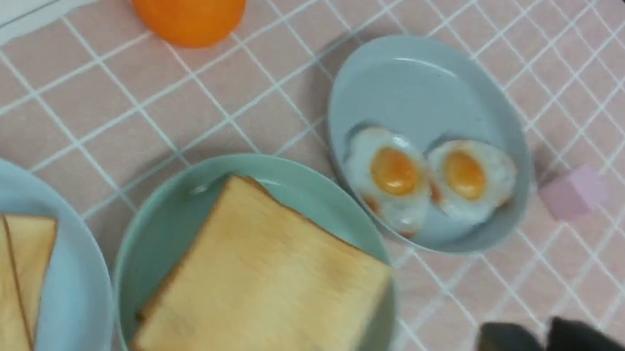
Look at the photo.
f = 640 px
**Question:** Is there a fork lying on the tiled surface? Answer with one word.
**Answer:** No

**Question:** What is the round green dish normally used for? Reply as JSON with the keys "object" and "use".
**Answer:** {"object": "plate", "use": "holding and serving food"}

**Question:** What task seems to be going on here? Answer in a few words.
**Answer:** Preparing or serving a breakfast

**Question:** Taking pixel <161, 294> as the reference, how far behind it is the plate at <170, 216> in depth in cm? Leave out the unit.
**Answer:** 5.3

